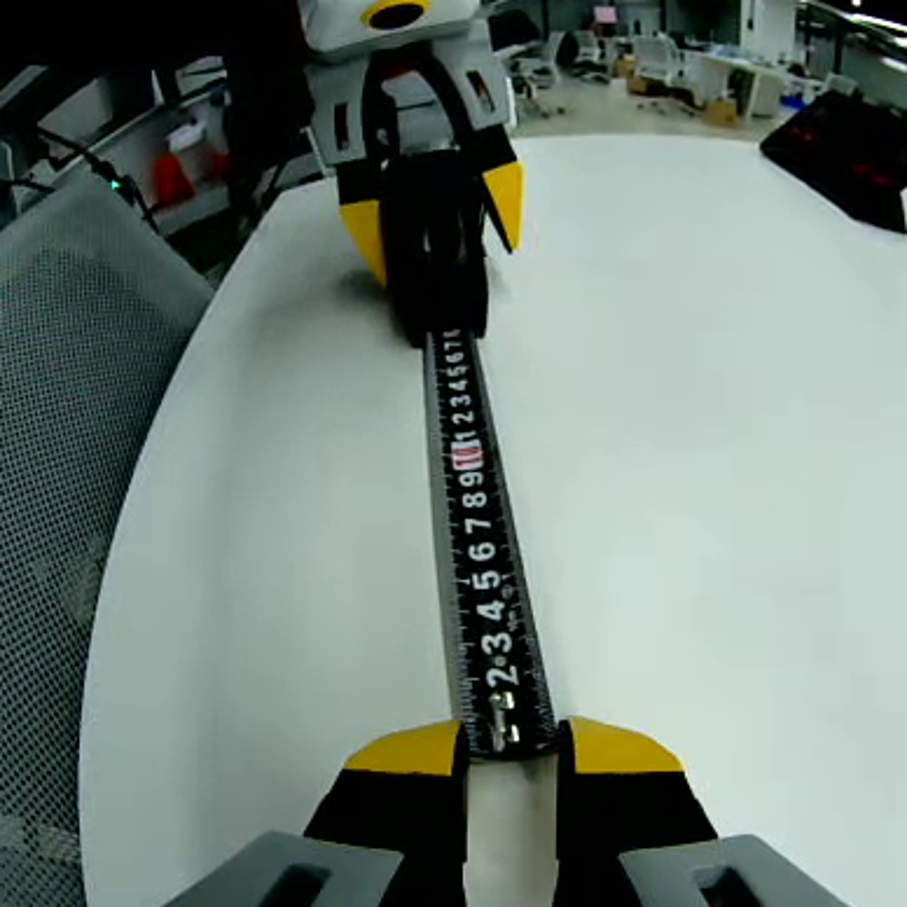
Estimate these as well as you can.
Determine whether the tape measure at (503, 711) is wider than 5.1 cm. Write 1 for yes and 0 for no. 0
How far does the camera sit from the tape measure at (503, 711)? about 4.7 in
